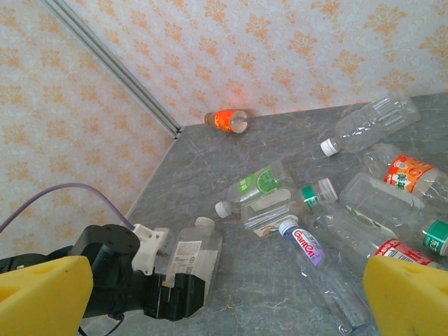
To carry the white printed label at pixel (x=192, y=255) over to the white cap at pixel (x=329, y=147), should the arm head toward the right side of the frame?
Yes
Using top-left origin pixel coordinates, which of the white printed label at pixel (x=192, y=255) or the orange bottle at pixel (x=228, y=120) has the minimum vertical coordinate?
The orange bottle
If the orange bottle at pixel (x=228, y=120) were nudged slightly to the left in the image, would the gap between it and the white cap at pixel (x=329, y=147) in the photo shrink?
No
